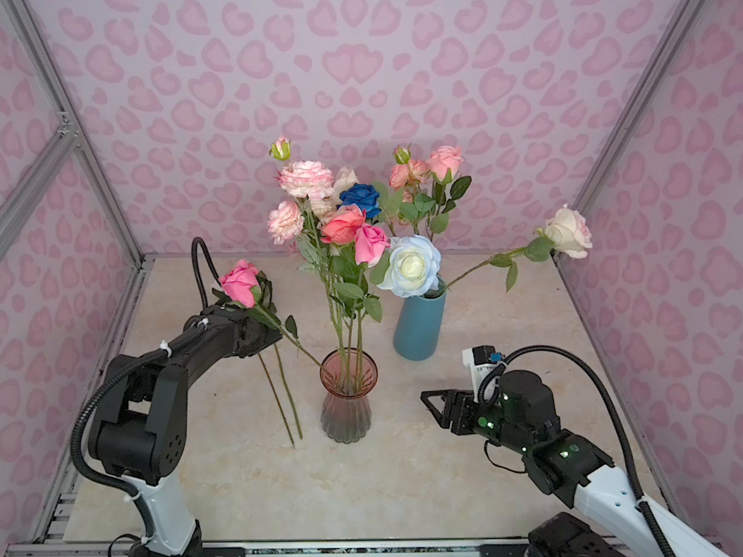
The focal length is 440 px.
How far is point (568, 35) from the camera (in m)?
0.847
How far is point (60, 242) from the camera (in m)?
0.943
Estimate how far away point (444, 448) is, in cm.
88.6
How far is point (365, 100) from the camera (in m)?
0.947
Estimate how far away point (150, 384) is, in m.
0.536
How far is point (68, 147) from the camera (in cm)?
89.9
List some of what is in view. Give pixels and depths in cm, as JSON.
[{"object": "pink spray rose branch", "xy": [427, 200], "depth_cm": 78.7}, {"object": "teal ceramic vase", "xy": [418, 330], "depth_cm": 98.8}, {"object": "dark red glass vase", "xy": [348, 374], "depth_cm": 79.8}, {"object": "large cream peach rose", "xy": [346, 178], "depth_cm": 74.8}, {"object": "dark blue small flower", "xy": [365, 196], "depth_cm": 68.7}, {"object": "pink peony flower stem", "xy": [303, 183], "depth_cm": 60.6}]
